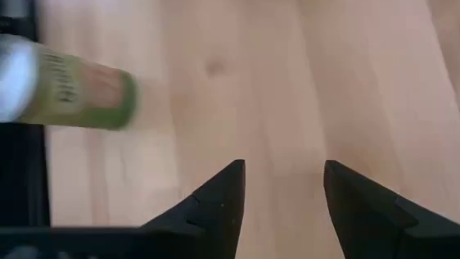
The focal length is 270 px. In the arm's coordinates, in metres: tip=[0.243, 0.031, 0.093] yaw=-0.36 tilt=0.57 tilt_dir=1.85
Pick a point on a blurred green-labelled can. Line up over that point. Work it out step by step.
Blurred green-labelled can: at (74, 95)
Going straight down, the gripper lands at: (325, 159)
Error right in the picture: about -0.194 m
Error up in the picture: about 0.053 m
Picture right, in the arm's axes = (cos(yaw), sin(yaw)) = (cos(-0.36), sin(-0.36)) = (0.936, -0.352)
Picture up, in the arm's axes = (-sin(yaw), cos(yaw)) = (0.352, 0.936)
Move = error right * picture right + error up * picture up = -0.194 * (0.936, -0.352) + 0.053 * (0.352, 0.936) = (-0.163, 0.118) m
New position = tip + move = (0.243, 0.031) + (-0.163, 0.118) = (0.080, 0.149) m
Distance to move = sqrt((-0.163)^2 + 0.118^2) = 0.201 m
Lined up before moving (within 0.02 m)? 0.201 >= 0.02, so no
